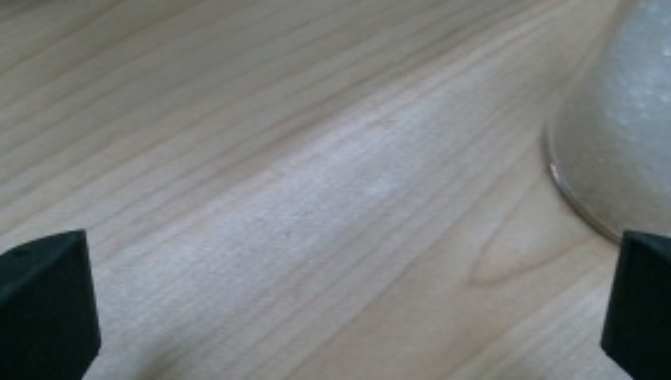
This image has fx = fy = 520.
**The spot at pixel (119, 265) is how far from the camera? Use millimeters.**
116 mm

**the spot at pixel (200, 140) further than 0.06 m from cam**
yep

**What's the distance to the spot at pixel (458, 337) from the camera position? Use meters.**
0.113 m

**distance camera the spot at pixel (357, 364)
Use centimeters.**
10.9 cm

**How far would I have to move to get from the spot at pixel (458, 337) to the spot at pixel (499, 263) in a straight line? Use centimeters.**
2.1 cm

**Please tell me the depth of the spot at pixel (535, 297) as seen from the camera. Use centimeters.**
11.9 cm

